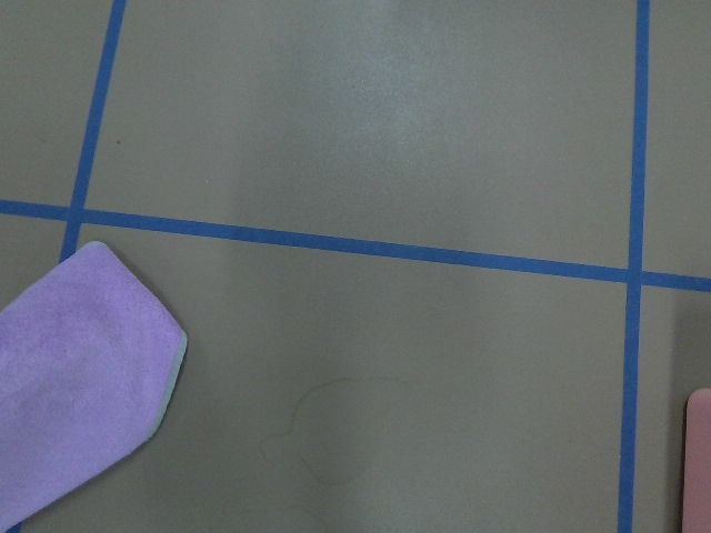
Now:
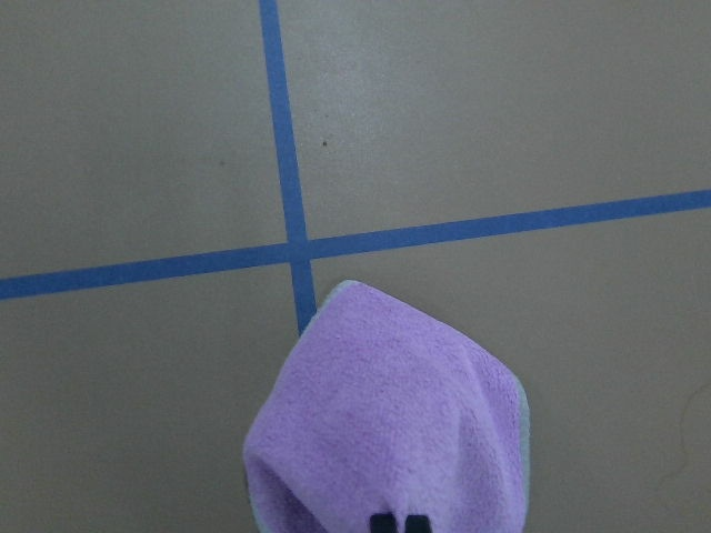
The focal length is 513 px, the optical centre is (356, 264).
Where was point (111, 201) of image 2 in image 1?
out of view
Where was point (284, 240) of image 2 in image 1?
[68, 204]
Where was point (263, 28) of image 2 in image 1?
[105, 47]
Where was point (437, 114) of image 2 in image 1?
[207, 139]
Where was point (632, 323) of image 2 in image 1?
[291, 325]
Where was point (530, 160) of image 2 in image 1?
[263, 189]
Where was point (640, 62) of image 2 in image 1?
[382, 133]
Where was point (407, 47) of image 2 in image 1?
[203, 82]
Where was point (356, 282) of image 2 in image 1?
[102, 244]
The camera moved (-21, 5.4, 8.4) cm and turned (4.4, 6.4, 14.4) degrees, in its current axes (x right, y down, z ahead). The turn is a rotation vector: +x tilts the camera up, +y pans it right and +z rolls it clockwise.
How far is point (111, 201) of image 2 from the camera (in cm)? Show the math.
Same point in image 1: out of view, so can't triangulate
Estimated depth ≈ 25.7 cm
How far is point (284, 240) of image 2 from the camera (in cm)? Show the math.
Same point in image 1: (68, 204)
Lens distortion: small
Without the rotation = (68, 204) rotated by (-4.4, -6.4, -14.4) degrees = (-13, 327)
Disparity in x = -13 - 284 = -297 px
Pixels from centre = -13 - 356 = -369 px
Depth = (focal length · move right - pixels from centre · move ahead) / disparity = (513 · (-21) - (-369) · 8.4) / (-297) = (-10773 - (-3099.6)) / (-297) = -7673.4 / (-297) = 25.8 cm
